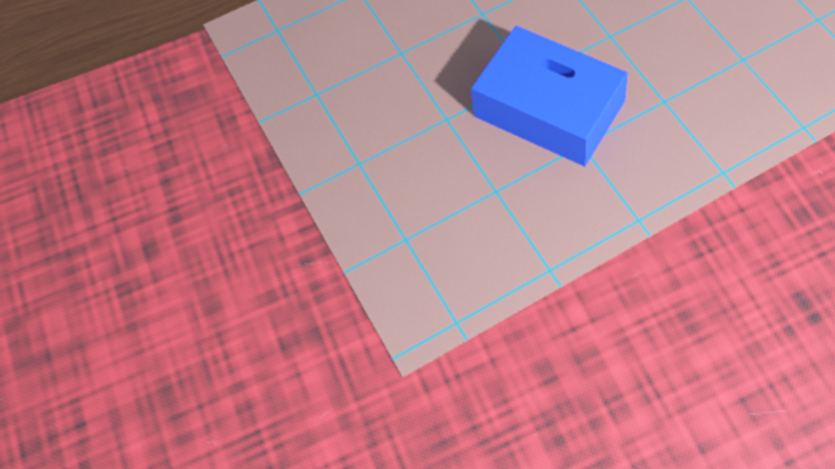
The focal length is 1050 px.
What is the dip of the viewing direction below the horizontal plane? 62°.
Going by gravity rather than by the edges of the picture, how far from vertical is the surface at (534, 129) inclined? 0°.
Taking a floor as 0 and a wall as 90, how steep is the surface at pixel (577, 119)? 0°.
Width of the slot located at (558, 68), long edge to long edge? 0.7cm.
